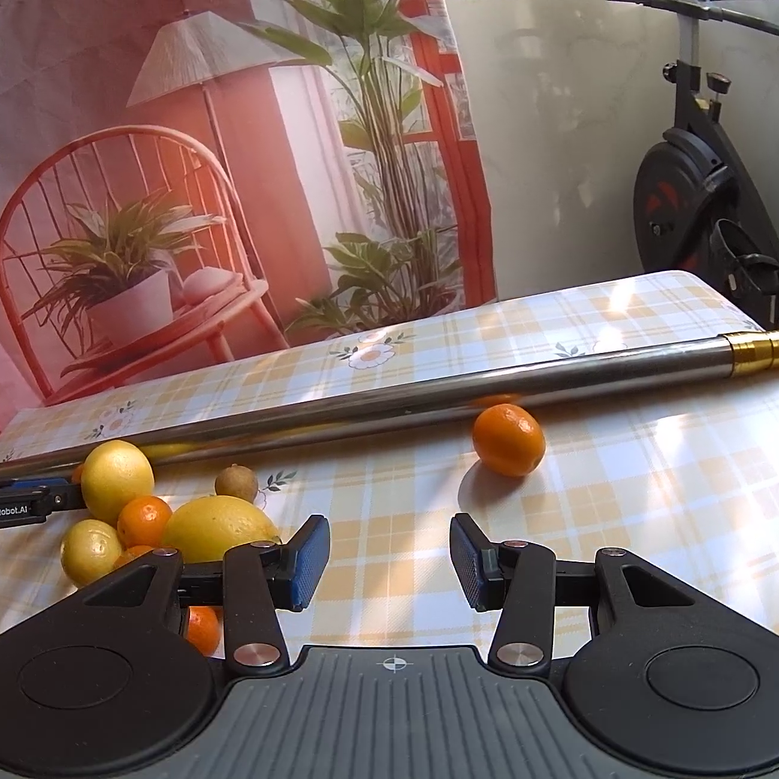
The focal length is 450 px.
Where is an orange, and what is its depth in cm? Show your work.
Position in the image: (507, 436)
Edge pixels: (481, 413), (535, 467)
Apparent size = √((535 - 481)² + (467 - 413)²) = 76 px
True size ≈ 4.0 cm
Depth = focal length × true size / apparent size = 450 × 4.0 / 76 = 23.7 cm
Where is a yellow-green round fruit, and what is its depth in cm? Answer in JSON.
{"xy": [91, 547], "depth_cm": 21.4}
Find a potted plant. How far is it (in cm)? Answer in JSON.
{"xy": [118, 271], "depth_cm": 55.7}
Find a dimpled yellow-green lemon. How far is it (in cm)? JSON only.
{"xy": [208, 525], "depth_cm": 19.2}
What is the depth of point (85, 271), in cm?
52.9
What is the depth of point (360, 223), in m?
0.744
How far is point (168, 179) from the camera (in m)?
0.534
